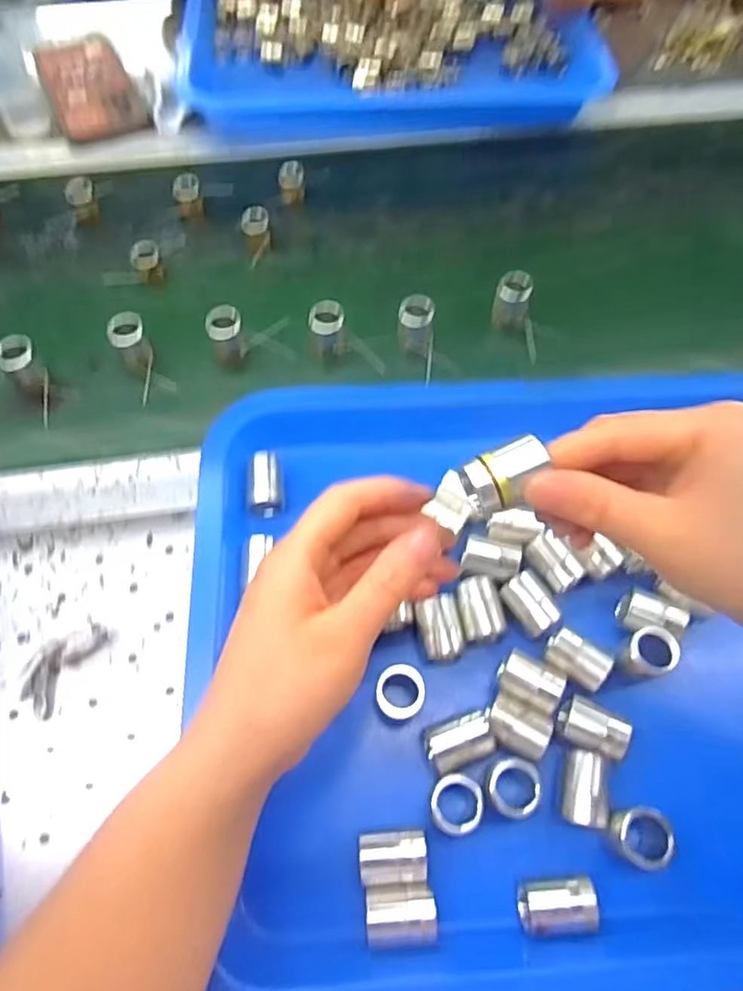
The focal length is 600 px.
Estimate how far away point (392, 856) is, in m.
0.263
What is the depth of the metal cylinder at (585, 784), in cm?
29.0
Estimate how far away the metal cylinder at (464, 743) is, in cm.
29.5
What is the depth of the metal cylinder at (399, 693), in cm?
29.9
